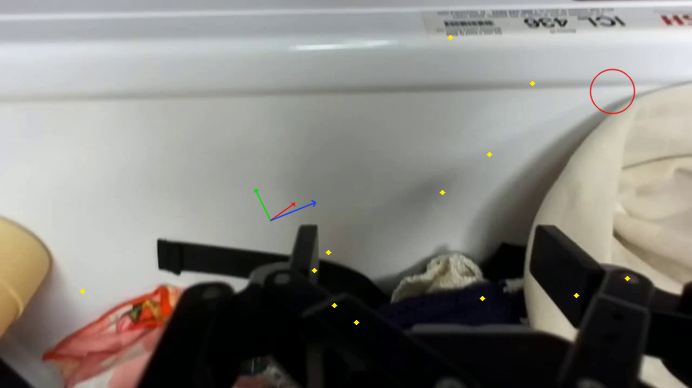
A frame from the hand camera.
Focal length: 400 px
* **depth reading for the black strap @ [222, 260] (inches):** 14.2
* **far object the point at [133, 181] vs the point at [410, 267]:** point at [410, 267]
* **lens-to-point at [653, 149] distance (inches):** 11.1
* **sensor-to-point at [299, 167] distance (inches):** 11.9
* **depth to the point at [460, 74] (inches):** 10.0
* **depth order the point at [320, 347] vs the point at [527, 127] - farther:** point at [527, 127]
